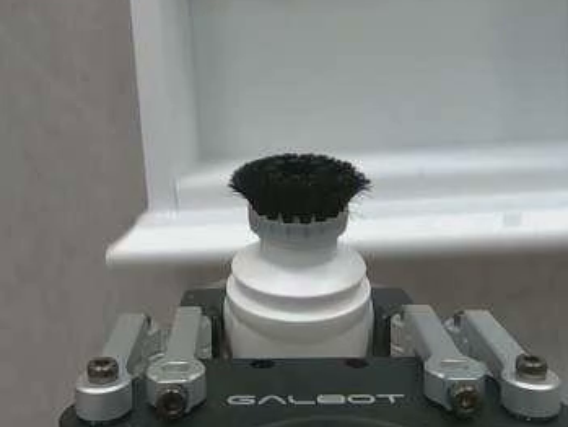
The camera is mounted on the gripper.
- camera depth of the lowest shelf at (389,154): 459 mm.
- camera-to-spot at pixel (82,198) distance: 506 mm.
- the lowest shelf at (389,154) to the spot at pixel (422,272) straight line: 96 mm.
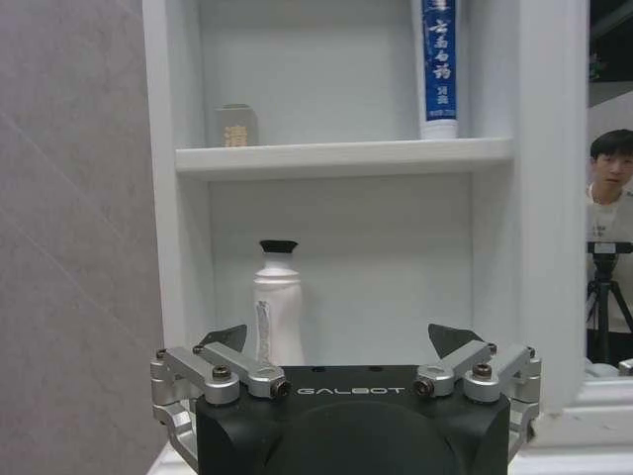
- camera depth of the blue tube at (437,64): 340 mm.
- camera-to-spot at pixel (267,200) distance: 401 mm.
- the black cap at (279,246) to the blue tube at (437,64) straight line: 211 mm.
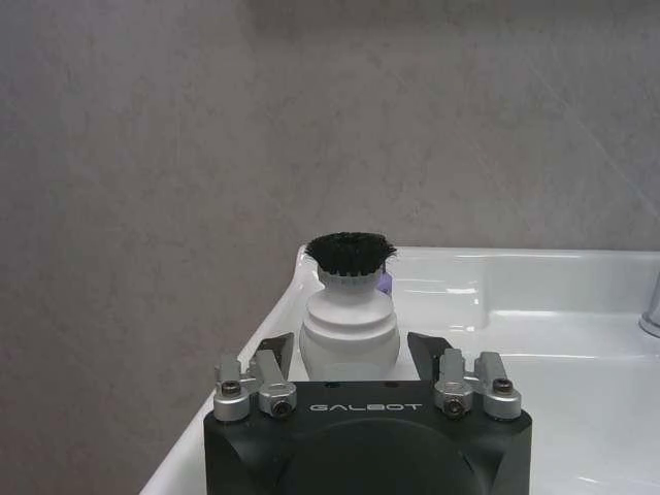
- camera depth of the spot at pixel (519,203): 465 mm.
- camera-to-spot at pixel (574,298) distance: 454 mm.
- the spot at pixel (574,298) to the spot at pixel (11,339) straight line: 778 mm.
